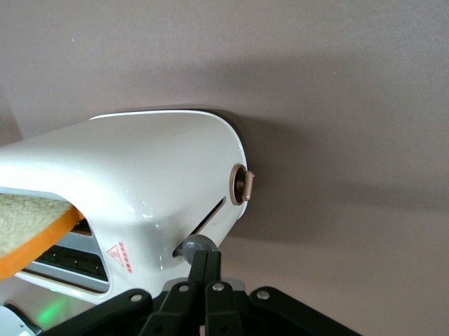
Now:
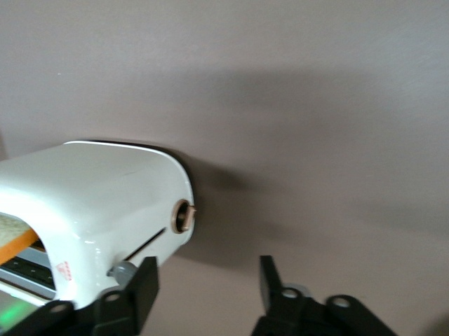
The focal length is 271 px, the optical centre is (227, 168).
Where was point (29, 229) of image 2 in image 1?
[69, 209]
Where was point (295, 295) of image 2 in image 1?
on the gripper
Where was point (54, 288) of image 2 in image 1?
[106, 279]
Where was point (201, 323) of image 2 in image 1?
hidden
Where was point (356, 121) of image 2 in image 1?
out of view
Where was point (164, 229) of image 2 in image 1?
[223, 199]
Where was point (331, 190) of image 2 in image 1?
[429, 130]
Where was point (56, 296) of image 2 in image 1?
[111, 287]
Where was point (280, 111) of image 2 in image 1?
[358, 37]
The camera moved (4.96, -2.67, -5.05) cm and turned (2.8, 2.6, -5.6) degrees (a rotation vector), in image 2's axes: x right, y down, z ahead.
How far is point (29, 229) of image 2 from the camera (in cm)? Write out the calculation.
Same point in image 1: (69, 209)
Lens distortion: small
With the camera's turn undone = (69, 209) rotated by (-2.8, -2.6, 5.6) degrees = (47, 207)
Parallax in y = 207 − 229 = -22 px
Pixels from centre = 207 − 168 = 39 px
Depth = (focal length × move down − pixels from centre × move ahead) ÷ parallax = (271 × (-2.67) − 39 × (-5.05)) ÷ (-22) = (-723.57 − (-196.95)) ÷ (-22) = -526.62 ÷ (-22) = 23.9 cm
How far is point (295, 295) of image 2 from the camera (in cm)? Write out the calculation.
Same point in image 1: it moves with the camera, so can't triangulate
Estimated depth ≈ 10.1 cm
